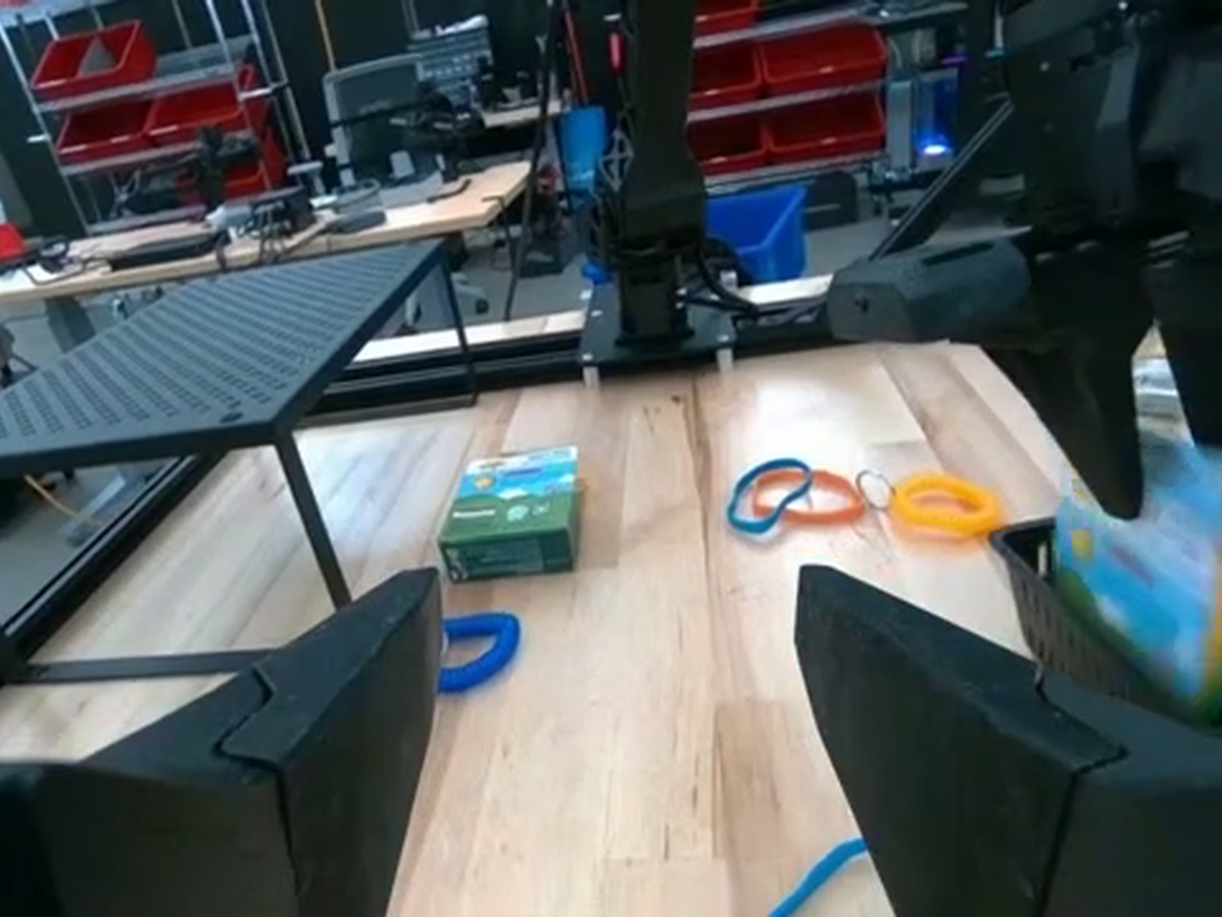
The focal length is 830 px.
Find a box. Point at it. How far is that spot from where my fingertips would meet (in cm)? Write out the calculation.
Where the fingertips would meet: pixel (625, 610), depth ≈ 11.0 cm
Box: pixel (510, 518), depth ≈ 45.3 cm
Forward = object depth − fingertip depth = 45.3 − 11.0 = 34.3 cm
Right of the fingertips ≈ -3.1 cm
Down from the fingertips ≈ 0.9 cm
Total distance = √(forward² + right² + down²) = √(34.3² + (-3.1)² + 0.9²) = 34.5 cm
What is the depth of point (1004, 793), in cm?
6.6
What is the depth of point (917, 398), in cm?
54.8
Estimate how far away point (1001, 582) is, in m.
0.375
